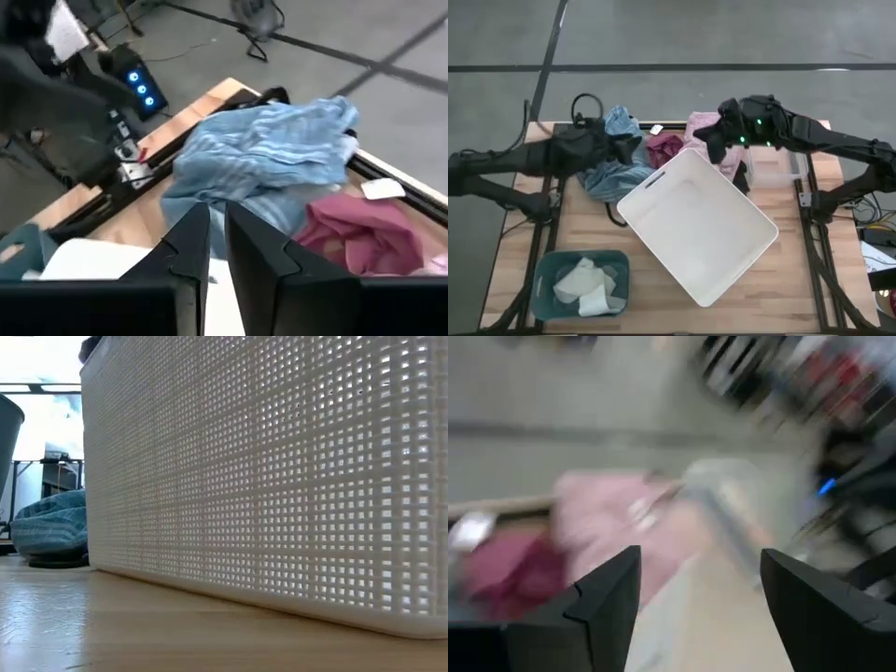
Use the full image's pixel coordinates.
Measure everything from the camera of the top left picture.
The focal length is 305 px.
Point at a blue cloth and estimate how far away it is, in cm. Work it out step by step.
Position in the image: (271, 153)
Edge pixels: (162, 206), (355, 139)
Apparent size = sqrt((355 - 162)^2 + (206 - 139)^2) = 204 px
Real size ≈ 34.3 cm
Distance from the camera = focal length * real size / apparent size = 305 * 34.3 / 204 = 51.3 cm
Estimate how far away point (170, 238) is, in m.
0.077
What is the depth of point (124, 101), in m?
0.267
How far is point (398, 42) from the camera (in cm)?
190.3
